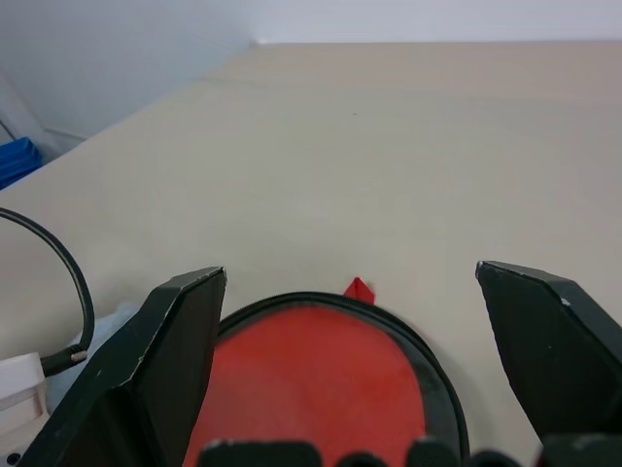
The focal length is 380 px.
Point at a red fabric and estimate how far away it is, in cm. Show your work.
Position in the image: (357, 291)
Endpoints: (349, 286), (373, 293)
Span in pixels = √((373 − 349)² + (293 − 286)²) = 25 px
True span ≈ 1.7 cm
Depth = focal length × true span / span in pixels = 380 × 1.7 / 25 = 25.8 cm
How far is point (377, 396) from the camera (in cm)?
20.5
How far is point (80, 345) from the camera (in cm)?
20.2
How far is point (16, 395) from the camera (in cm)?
17.0
